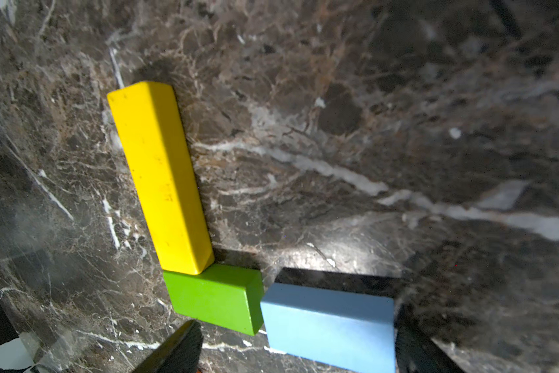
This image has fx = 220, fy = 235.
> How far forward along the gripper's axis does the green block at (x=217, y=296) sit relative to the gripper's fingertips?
About 20 mm.
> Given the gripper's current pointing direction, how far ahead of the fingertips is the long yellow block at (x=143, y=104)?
About 40 mm, forward only.
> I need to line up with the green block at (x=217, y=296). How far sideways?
42 mm left to line up with the green block at (x=217, y=296).
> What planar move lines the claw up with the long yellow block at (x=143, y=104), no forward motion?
Move 68 mm left and 80 mm up.
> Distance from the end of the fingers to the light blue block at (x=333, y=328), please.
approx 15 mm
